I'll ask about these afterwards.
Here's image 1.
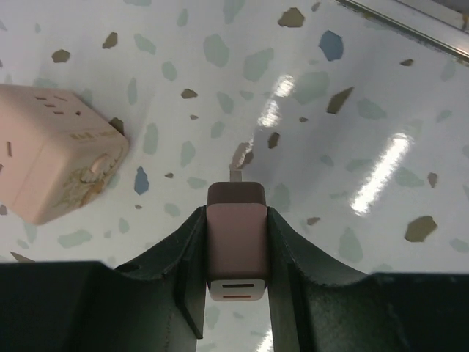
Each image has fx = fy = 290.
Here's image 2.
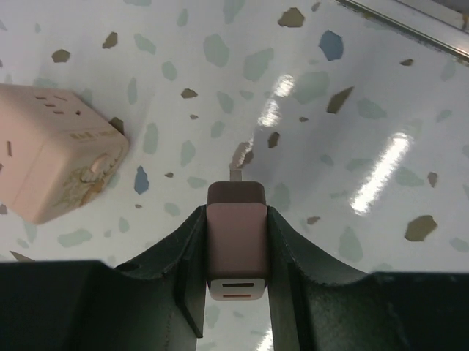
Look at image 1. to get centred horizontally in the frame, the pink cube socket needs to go right.
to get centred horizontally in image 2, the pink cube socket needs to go right.
